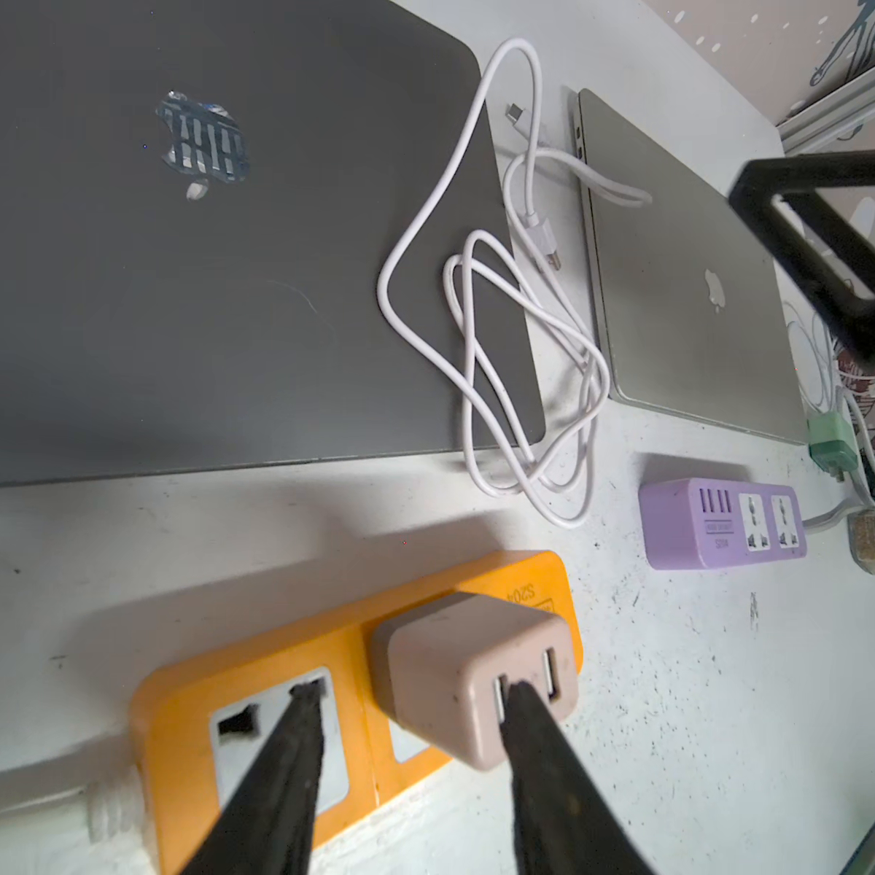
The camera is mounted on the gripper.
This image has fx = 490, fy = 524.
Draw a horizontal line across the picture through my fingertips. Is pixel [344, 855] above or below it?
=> Below.
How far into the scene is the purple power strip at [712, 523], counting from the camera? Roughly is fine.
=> 283mm.
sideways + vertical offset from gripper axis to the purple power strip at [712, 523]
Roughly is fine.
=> Right by 175mm / down by 86mm.
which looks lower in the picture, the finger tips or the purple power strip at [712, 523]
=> The finger tips.
